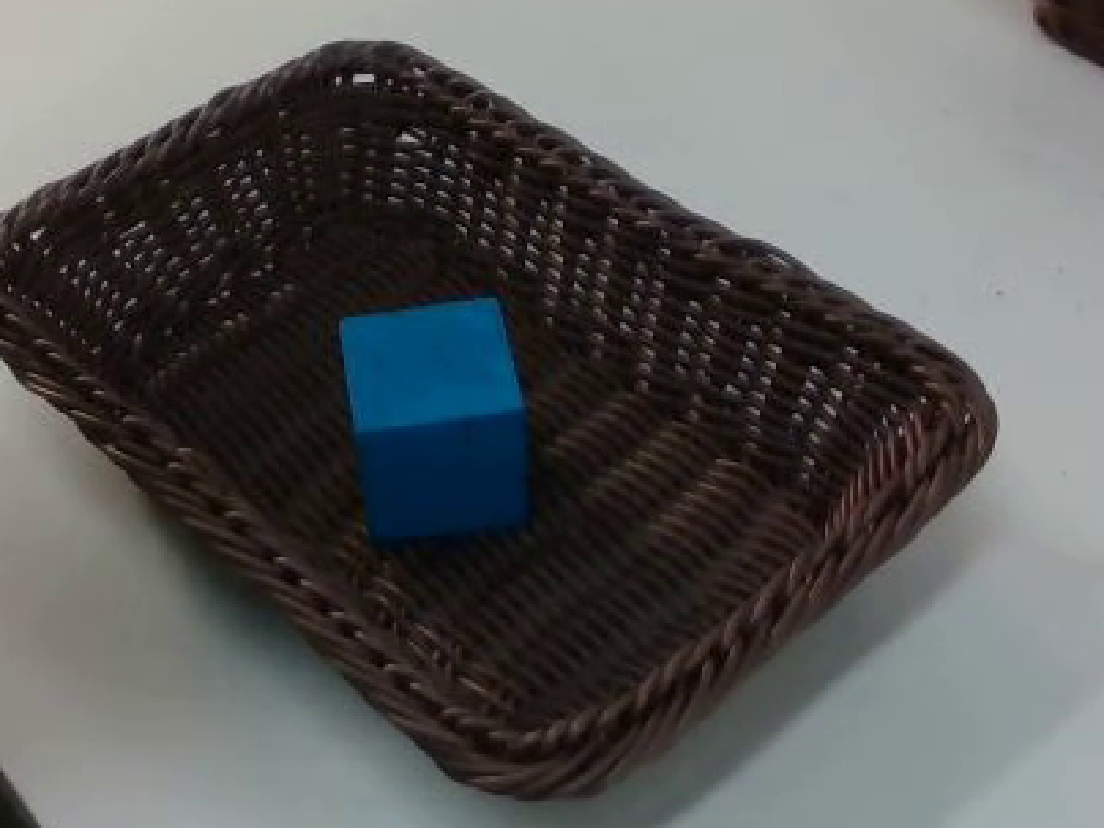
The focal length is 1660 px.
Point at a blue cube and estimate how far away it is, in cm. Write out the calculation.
Pixel: (438, 416)
Edges: (423, 306), (454, 533)
Size in pixels = √((454 − 423)² + (533 − 306)²) = 229 px
True size ≈ 6.9 cm
Depth = focal length × true size / size in pixels = 1660 × 6.9 / 229 = 50.0 cm
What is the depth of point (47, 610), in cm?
51.6
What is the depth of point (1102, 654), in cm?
47.6
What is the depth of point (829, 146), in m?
0.645
